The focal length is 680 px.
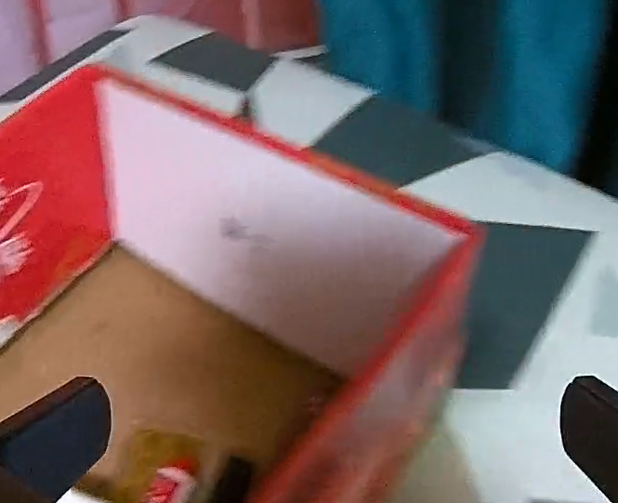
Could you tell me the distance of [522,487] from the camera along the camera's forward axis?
320 millimetres

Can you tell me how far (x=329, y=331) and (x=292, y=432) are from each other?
53 mm

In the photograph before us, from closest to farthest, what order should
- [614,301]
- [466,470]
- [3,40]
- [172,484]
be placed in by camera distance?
[172,484]
[466,470]
[614,301]
[3,40]

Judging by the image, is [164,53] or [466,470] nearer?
[466,470]

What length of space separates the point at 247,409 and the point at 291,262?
79 mm

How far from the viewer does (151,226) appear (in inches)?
15.31

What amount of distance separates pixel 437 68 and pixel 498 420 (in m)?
0.29

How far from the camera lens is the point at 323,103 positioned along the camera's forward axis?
54.2 centimetres

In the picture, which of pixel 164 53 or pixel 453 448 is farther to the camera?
pixel 164 53

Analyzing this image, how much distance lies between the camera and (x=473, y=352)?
1.238 ft

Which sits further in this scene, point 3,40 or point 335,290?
point 3,40

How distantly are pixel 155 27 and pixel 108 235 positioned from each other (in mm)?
313

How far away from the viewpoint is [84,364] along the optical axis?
1.215 feet

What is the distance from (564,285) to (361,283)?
6.53 inches

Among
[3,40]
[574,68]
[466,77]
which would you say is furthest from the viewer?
[3,40]

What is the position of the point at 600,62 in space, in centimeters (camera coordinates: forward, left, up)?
(43.3, -19.9, 12.8)

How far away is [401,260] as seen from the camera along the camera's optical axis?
0.928 feet

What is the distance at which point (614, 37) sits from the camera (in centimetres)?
43.2

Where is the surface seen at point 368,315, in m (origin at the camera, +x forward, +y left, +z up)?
(0.313, -0.027, -0.029)

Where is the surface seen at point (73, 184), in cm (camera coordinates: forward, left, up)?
(37.7, 13.3, 3.7)

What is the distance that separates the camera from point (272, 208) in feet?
1.04

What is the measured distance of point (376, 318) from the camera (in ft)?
1.02

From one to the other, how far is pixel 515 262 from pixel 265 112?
0.23 meters
